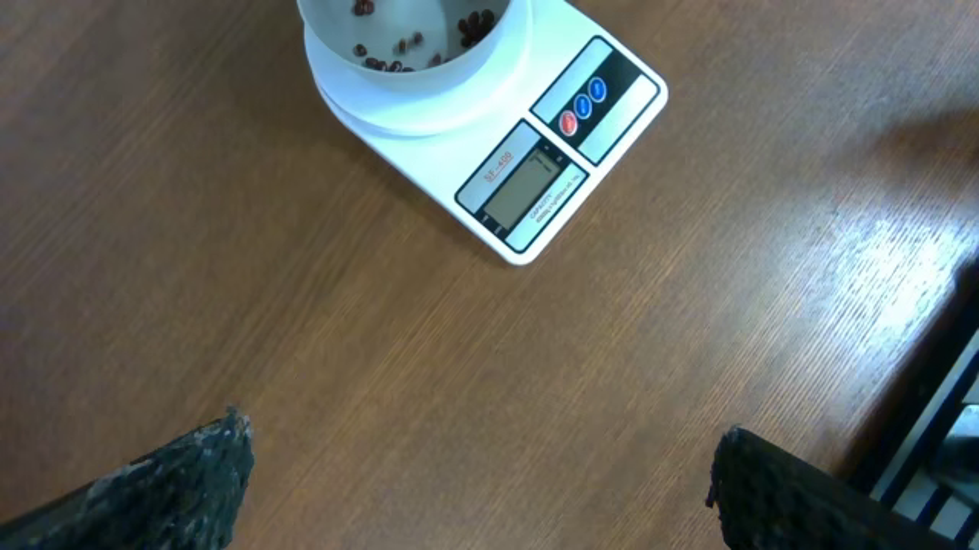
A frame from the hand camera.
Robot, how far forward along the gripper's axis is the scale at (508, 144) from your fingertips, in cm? 24.3 centimeters
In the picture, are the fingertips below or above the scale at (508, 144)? Below
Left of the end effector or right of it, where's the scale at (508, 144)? Right
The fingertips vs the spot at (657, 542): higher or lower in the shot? Higher
